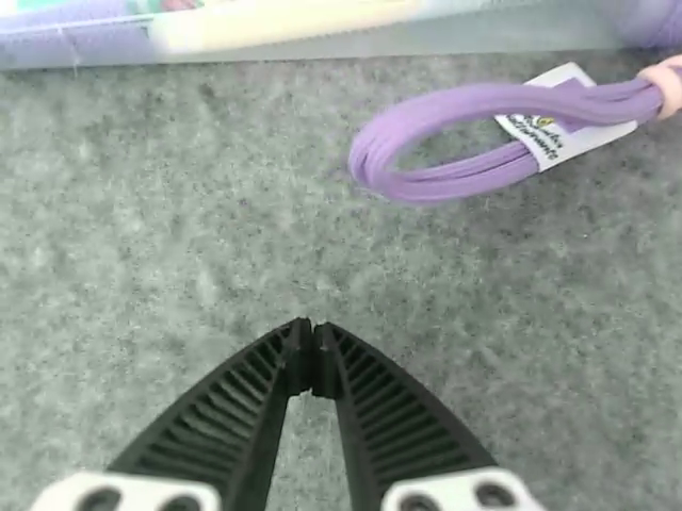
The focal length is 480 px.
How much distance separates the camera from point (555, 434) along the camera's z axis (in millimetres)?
130

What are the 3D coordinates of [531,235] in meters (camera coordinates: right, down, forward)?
(0.051, -0.006, 0.136)

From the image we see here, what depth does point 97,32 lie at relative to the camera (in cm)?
14.3

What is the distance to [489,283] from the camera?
0.444ft

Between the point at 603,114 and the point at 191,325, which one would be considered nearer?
the point at 603,114

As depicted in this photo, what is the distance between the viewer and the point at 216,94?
0.479 feet

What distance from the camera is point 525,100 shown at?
0.349 ft

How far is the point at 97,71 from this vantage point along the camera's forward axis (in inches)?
5.84

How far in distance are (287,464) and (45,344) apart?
78mm

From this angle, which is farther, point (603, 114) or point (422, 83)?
point (422, 83)

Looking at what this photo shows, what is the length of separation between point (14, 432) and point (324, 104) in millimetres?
130

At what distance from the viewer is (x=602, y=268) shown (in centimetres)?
13.5

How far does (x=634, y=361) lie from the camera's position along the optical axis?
13.1 cm

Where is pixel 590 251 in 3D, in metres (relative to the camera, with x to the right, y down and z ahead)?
(0.067, -0.001, 0.135)

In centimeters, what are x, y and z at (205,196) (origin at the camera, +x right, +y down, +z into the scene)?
(-4.3, -1.8, 14.2)

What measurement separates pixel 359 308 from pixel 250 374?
0.04 metres

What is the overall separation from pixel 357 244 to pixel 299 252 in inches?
0.66

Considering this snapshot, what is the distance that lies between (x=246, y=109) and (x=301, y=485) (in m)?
0.11

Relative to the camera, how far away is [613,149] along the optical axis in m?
0.14

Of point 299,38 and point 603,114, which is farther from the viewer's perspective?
point 299,38

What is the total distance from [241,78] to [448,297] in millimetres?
90
